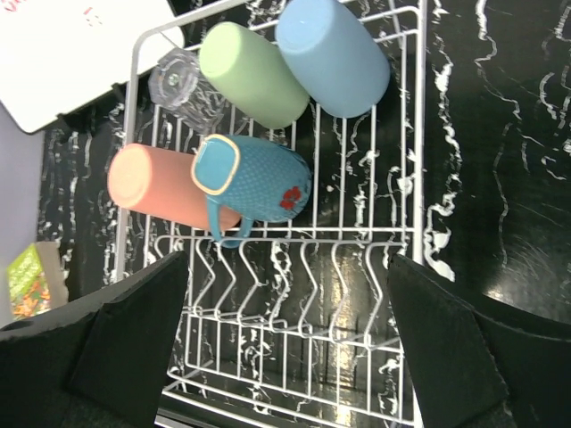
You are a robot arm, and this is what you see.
> If this photo were flipped left to right, would the pink cup seen at (149, 182) appear to the left or right of the teal mug?
right
> Reading the image from its top edge downward, does the green cup seen at (246, 69) come after the pink cup seen at (149, 182)?
no
> If a robot asked for the rightmost of the teal mug and the pink cup seen at (149, 182) picked the teal mug, did it make a mistake?
no
> Taking image rows numbered from the bottom, is the row of the teal mug minus the row of the green cup seen at (246, 69) negative or positive?
negative
